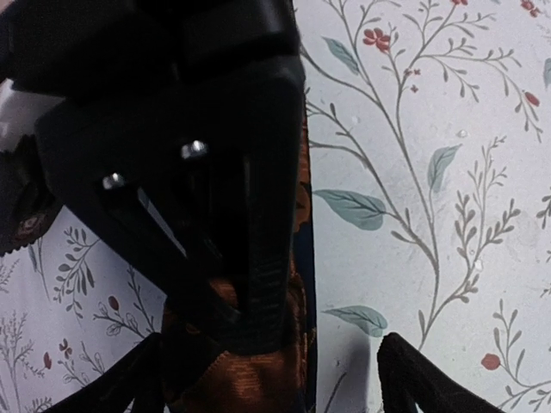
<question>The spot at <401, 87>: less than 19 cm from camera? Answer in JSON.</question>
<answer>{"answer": true}</answer>
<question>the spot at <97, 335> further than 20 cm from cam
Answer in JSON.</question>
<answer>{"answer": false}</answer>
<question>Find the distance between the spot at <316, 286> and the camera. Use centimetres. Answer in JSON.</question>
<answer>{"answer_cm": 11.4}</answer>
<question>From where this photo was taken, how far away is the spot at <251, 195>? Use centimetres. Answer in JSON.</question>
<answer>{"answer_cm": 6.1}</answer>
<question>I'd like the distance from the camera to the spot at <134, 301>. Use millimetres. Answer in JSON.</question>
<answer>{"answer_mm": 127}</answer>
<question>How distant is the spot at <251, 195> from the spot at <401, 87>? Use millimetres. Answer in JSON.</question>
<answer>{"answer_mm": 103}</answer>
